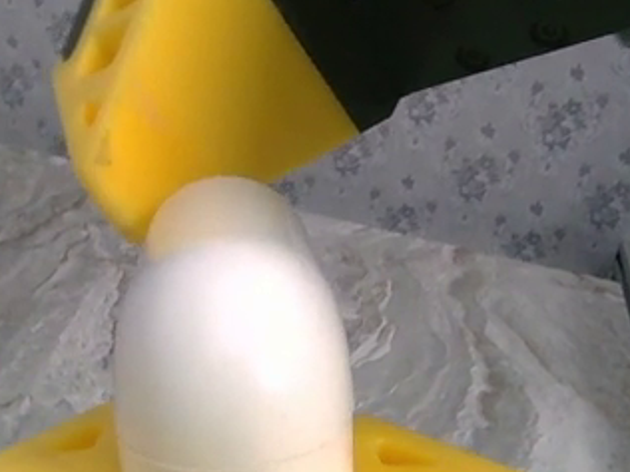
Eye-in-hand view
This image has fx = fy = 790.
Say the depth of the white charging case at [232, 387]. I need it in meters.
about 0.063 meters

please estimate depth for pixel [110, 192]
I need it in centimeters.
about 10.7 centimeters

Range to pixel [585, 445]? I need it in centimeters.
about 50.6 centimeters

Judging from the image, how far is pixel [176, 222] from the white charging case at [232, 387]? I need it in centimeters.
about 1.9 centimeters

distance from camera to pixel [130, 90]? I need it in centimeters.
about 11.2 centimeters

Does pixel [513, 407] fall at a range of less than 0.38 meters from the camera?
no

